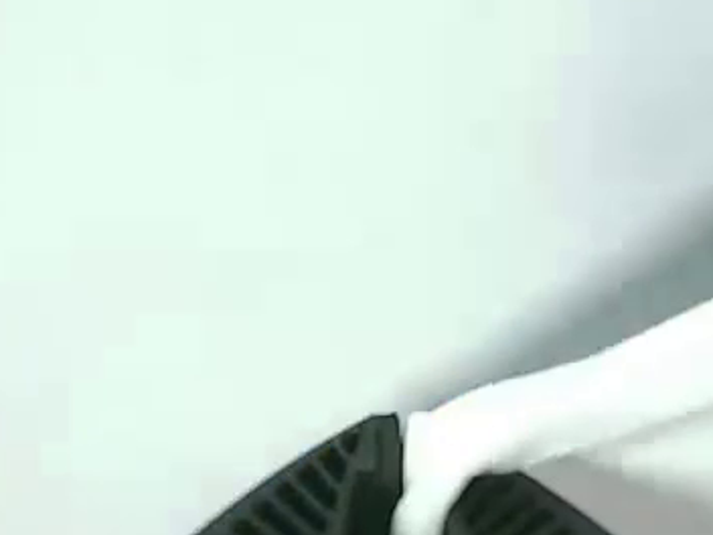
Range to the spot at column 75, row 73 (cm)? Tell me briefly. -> Roughly 45.0 centimetres.
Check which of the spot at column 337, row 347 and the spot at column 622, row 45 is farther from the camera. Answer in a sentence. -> The spot at column 337, row 347 is further away.
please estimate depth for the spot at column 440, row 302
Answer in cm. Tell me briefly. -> About 54.6 centimetres from the camera.
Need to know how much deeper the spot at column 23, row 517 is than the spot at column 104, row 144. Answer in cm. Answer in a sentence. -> The gap is 14.6 centimetres.
